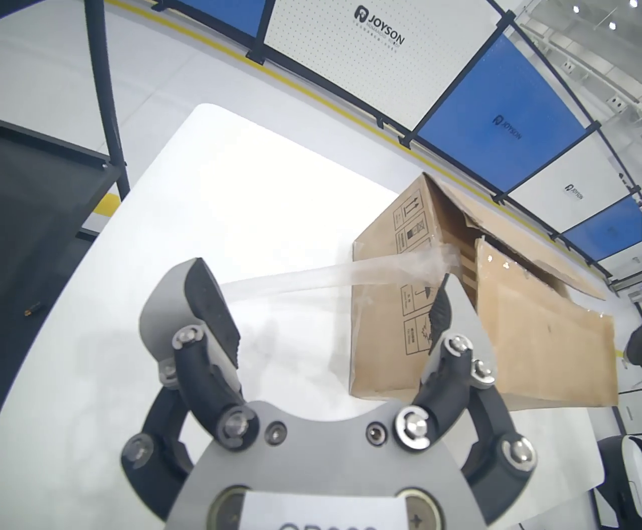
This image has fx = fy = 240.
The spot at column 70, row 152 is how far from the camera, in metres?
The distance from the camera to the spot at column 70, row 152 is 0.45 m.
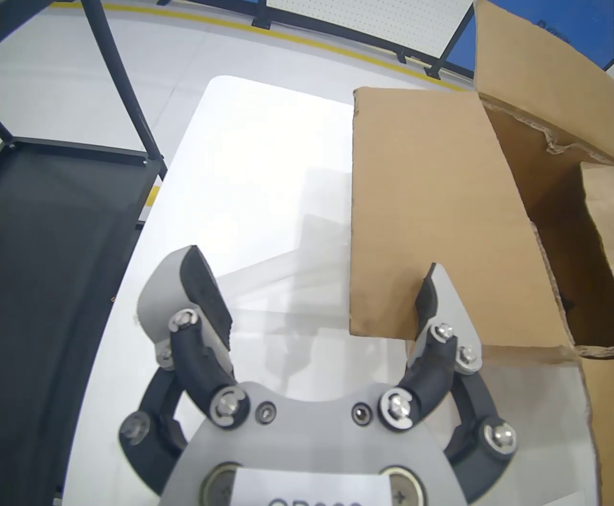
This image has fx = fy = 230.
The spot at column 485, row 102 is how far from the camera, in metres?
The distance from the camera to the spot at column 485, row 102 is 0.21 m.
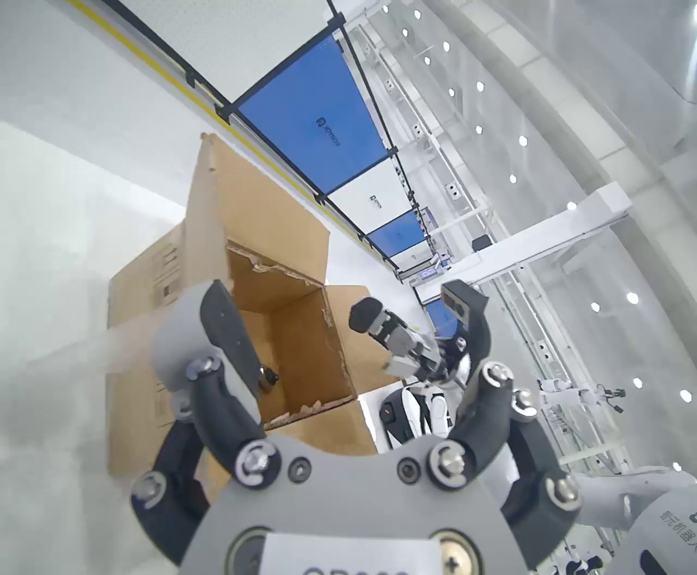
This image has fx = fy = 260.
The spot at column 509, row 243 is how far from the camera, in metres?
The distance from the camera to the spot at column 509, row 243 is 5.83 m.
